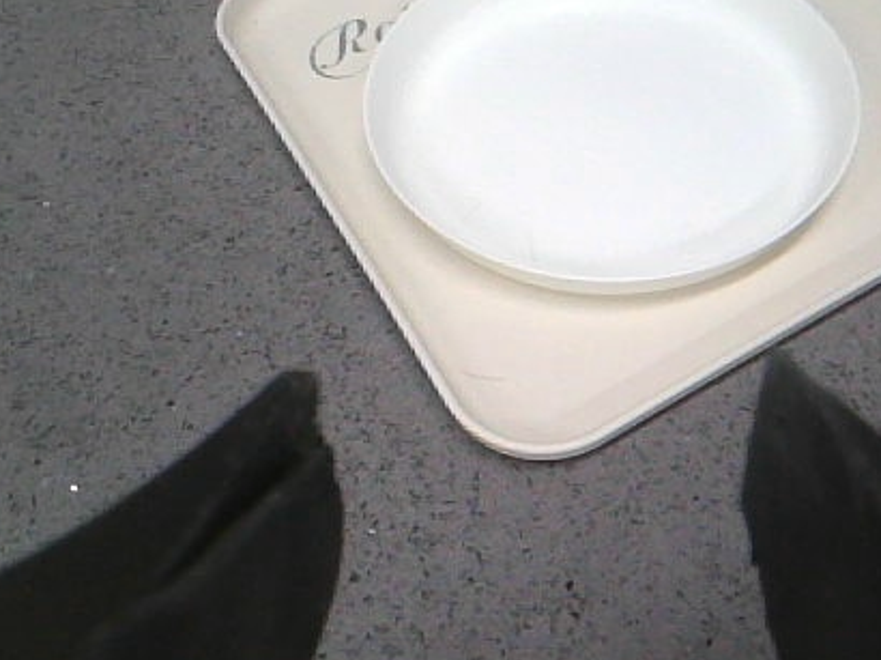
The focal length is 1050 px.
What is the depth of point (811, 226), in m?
0.37
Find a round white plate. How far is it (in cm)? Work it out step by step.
Pixel: (615, 115)
Edges: (366, 115), (858, 115)
Size in pixels = 858 − 366 = 492 px
Physical size ≈ 18.0 cm
Distance = focal length × physical size ÷ size in pixels = 1050 × 18.0 ÷ 492 = 38.4 cm
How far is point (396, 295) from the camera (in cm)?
35.3
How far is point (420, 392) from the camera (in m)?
0.33
